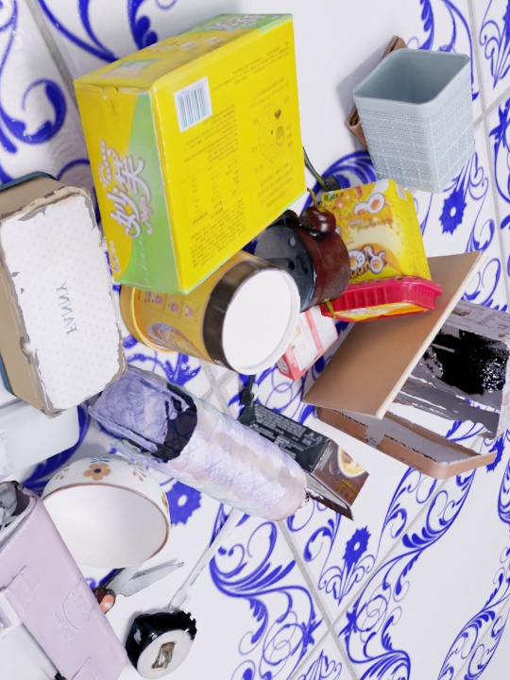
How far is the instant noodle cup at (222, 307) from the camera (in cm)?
74.0
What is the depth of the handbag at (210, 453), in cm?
77.0
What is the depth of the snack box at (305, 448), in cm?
91.3
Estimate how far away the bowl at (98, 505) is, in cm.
74.4
